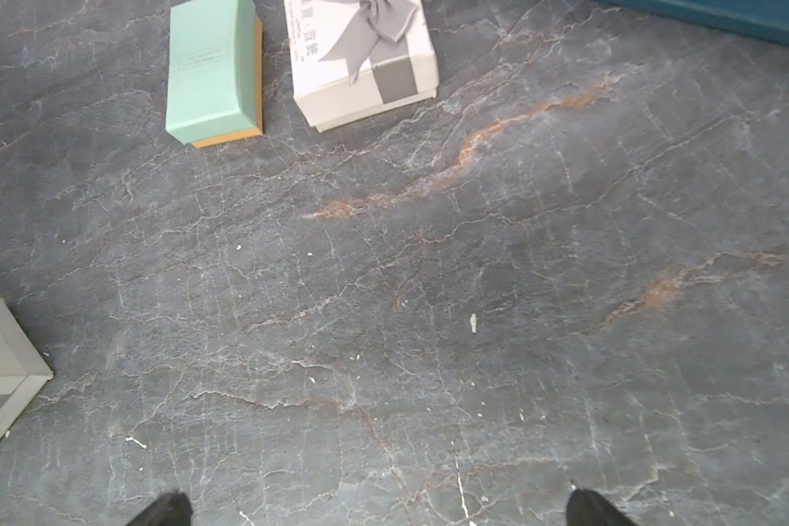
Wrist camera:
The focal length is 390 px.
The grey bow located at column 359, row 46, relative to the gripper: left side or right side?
Left
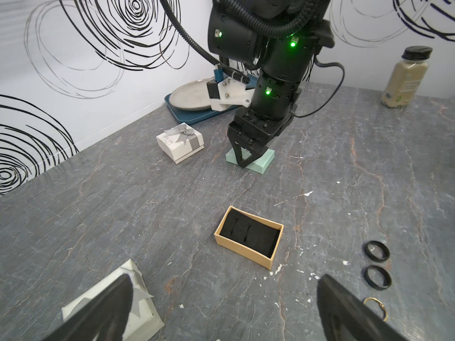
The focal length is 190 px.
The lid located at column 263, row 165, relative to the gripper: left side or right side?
Right
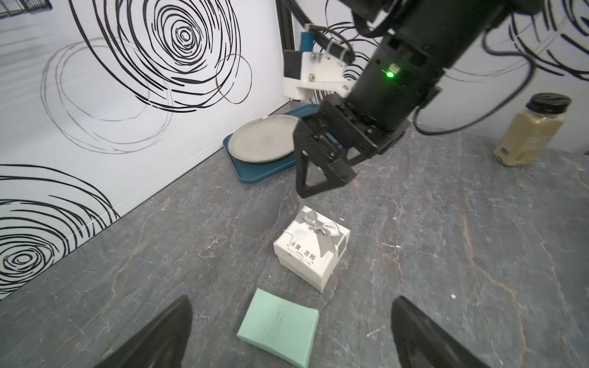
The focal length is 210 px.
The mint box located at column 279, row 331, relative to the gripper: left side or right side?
Left
